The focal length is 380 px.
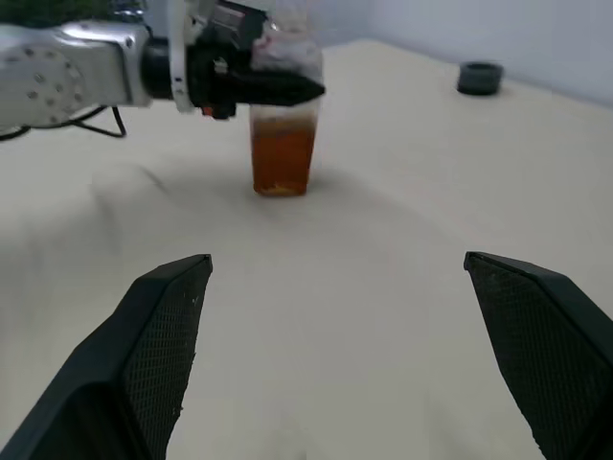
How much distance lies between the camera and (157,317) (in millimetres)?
68

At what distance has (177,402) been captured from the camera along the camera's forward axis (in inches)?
2.95

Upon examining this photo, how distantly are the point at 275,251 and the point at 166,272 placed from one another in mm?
218

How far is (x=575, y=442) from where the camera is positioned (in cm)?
6.3

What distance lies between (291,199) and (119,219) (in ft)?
0.512

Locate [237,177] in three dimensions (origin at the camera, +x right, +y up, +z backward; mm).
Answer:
(-66, 54, -385)

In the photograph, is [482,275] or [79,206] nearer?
[482,275]

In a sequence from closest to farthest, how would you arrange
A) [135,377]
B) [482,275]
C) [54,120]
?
[135,377]
[482,275]
[54,120]

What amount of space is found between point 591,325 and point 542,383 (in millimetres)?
15

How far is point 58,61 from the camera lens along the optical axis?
26.2 centimetres

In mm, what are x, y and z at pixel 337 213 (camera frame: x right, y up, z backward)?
(31, 16, -334)

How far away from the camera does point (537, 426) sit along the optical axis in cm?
7.2

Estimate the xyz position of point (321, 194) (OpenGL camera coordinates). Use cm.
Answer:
(1.8, 3.5, -35.8)

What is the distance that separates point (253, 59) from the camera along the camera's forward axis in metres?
0.280

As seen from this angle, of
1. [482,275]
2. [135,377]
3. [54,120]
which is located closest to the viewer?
[135,377]

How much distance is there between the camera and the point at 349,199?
349mm

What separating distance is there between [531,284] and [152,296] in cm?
7.4

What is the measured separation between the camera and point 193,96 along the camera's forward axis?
28.3 cm

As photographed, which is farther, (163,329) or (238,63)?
(238,63)

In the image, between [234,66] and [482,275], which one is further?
[234,66]

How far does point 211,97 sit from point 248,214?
0.340ft

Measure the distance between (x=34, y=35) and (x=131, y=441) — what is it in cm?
30.5

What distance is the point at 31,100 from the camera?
26.1cm
